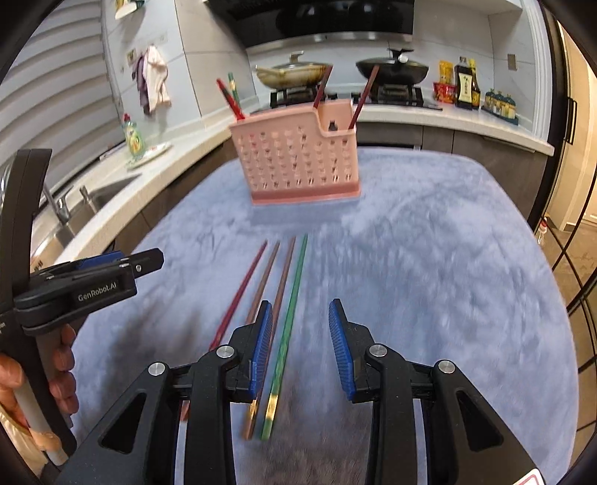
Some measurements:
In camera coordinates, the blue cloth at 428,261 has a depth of 23.2 centimeters.
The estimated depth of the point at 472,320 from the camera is 16.9 centimeters.
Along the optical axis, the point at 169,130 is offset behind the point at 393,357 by 72.6 centimeters.
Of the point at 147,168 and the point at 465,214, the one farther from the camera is the point at 147,168.
